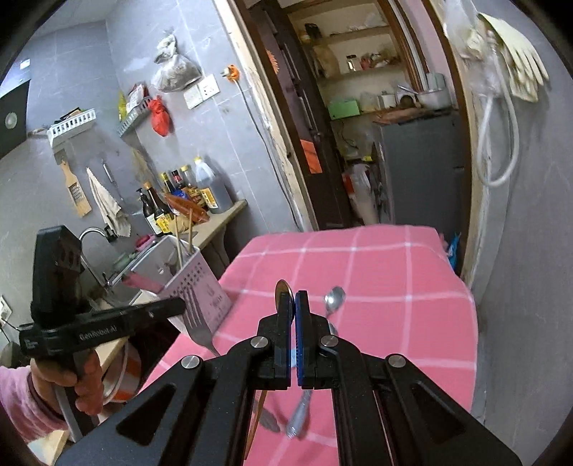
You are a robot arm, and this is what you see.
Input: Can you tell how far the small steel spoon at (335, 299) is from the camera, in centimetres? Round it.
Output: 32 cm
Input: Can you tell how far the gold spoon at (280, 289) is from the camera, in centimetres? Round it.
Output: 13 cm
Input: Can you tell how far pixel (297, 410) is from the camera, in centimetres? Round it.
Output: 19 cm
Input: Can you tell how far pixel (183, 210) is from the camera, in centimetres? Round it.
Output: 80 cm
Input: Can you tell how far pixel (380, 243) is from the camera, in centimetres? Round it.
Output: 38 cm
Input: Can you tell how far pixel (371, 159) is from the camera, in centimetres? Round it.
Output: 171 cm
